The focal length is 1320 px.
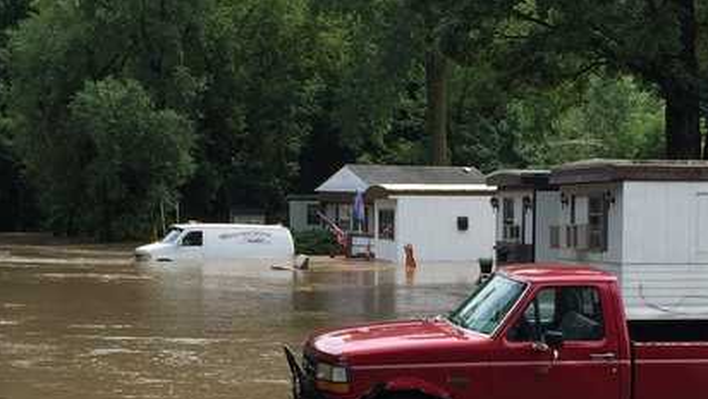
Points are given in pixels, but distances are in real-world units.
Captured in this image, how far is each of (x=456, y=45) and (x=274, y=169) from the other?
1508 inches

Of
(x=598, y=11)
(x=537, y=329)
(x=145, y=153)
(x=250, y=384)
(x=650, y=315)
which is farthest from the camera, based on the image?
(x=145, y=153)

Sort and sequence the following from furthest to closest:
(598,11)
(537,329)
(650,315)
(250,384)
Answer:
(598,11) > (650,315) > (250,384) > (537,329)

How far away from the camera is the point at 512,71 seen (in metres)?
36.4

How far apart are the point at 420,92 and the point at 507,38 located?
124ft

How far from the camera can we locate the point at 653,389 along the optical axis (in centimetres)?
1244

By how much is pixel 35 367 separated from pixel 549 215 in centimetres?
1758

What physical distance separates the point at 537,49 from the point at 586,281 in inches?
917

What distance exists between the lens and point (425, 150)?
234ft

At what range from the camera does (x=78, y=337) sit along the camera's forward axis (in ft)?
70.7

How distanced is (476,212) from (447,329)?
37.2 metres

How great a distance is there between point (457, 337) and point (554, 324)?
91 cm

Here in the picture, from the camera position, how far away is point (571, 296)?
12.3 metres

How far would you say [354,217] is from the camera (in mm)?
52013

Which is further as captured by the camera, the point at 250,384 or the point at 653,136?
the point at 653,136

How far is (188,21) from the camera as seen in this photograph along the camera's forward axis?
6722 cm

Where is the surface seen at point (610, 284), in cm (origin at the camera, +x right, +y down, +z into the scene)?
(244, 81, 1240)

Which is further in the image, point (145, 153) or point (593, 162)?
point (145, 153)

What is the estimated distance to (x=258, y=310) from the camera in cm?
2726

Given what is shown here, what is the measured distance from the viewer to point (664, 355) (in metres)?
12.5

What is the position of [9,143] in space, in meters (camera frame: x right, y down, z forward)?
(-18.95, -3.07, 73.90)

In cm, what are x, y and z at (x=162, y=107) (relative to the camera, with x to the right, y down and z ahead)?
(-965, -464, 6732)

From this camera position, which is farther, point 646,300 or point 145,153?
point 145,153
